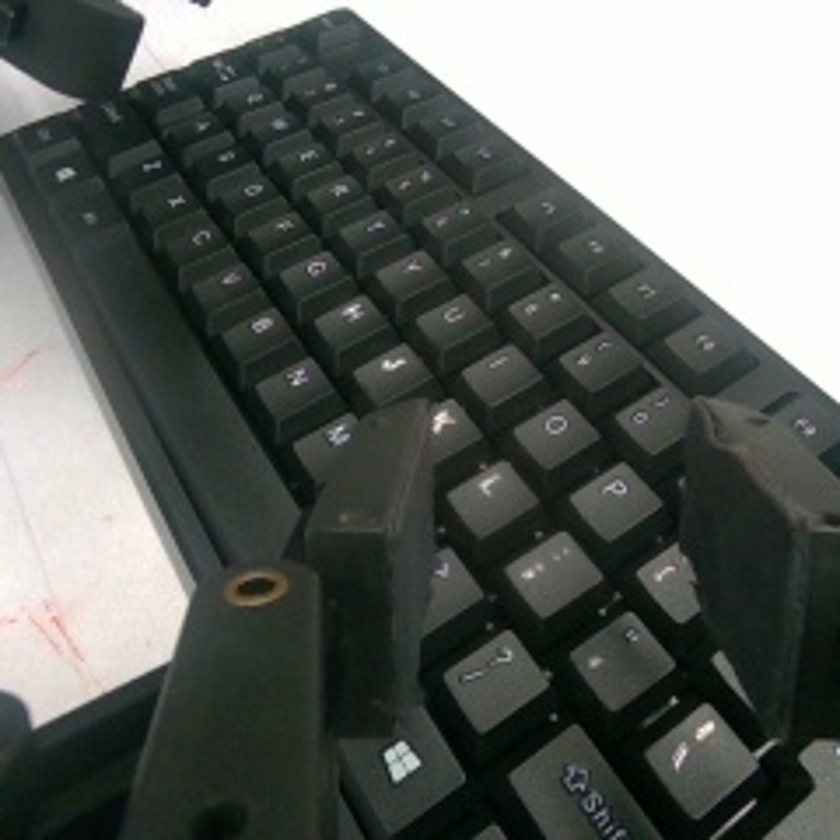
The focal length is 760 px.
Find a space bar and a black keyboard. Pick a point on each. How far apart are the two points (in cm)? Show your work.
Space bar: at (243, 502), depth: about 15.0 cm
Black keyboard: at (320, 253), depth: about 18.7 cm
Difference across the image: about 5.7 cm
Depth difference = 18.7 - 15.0 = 3.7 cm
Straight-line distance = sqrt(difference across the image^2 + depth difference^2) = sqrt(5.7^2 + 3.7^2) = 6.8 cm
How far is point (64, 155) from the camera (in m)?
0.219
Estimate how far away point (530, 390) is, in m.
0.161
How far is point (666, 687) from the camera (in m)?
0.125
